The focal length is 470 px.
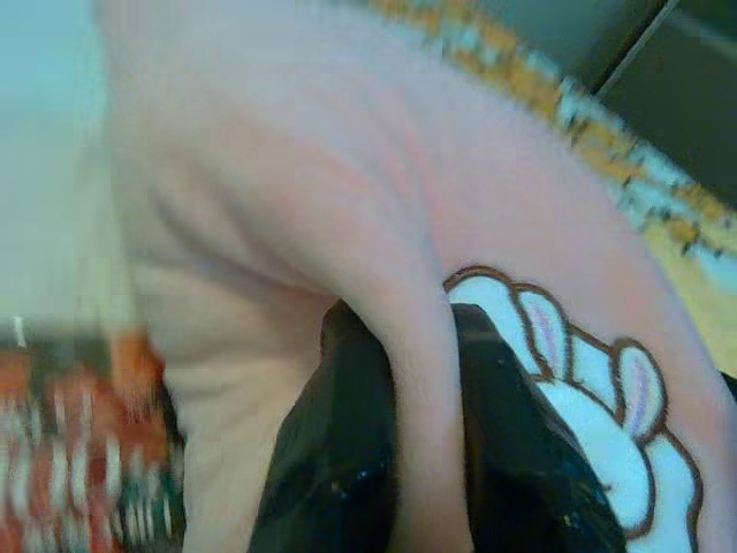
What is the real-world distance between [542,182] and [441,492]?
0.411 ft

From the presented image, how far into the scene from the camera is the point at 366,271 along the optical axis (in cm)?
7.6

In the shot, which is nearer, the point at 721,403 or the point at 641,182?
the point at 721,403

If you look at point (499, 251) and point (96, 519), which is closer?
point (499, 251)

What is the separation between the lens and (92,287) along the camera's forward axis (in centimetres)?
25.0

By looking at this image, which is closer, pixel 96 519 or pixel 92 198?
pixel 96 519

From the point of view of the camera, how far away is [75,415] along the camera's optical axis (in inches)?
7.96

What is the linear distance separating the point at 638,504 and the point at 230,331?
0.343 feet

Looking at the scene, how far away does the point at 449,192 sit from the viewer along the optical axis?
134 mm

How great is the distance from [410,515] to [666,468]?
0.090 meters

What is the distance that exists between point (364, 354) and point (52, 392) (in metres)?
0.199

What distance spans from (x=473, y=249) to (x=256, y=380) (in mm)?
67

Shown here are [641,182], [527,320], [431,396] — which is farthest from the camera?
[641,182]

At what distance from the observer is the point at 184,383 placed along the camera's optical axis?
5.12 inches

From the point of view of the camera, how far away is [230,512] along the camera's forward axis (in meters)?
0.103

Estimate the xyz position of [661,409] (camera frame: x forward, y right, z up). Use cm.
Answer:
(13.1, 8.1, -3.7)

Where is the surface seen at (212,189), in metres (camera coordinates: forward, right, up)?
(0.112, -0.038, 0.021)

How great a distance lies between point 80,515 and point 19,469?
32 mm

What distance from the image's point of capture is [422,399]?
0.067 metres

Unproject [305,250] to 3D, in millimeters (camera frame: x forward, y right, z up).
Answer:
(87, -13, 5)

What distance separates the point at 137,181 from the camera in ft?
0.451

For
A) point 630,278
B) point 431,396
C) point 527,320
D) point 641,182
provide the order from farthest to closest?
point 641,182 → point 630,278 → point 527,320 → point 431,396

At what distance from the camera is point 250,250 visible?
0.350 feet
